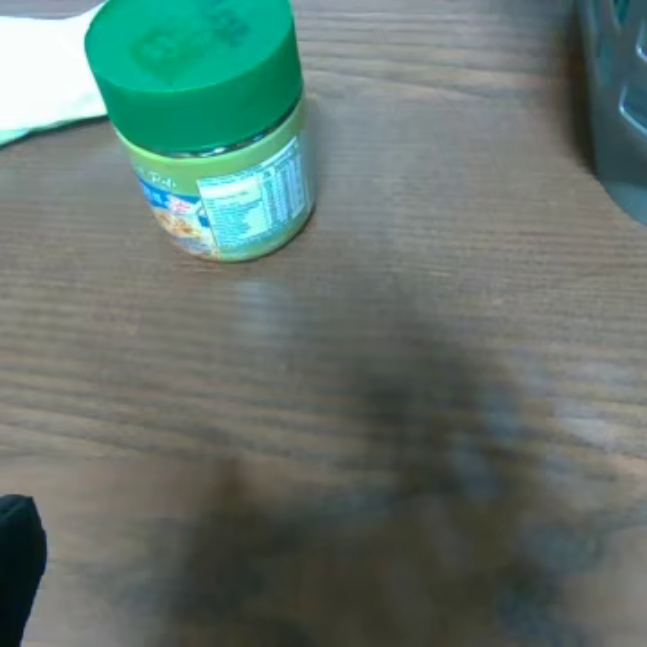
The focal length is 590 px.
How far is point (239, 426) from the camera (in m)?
0.20
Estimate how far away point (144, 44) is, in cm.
18.1
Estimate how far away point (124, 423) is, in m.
0.20
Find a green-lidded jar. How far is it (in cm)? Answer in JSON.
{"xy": [194, 60], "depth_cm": 17.5}
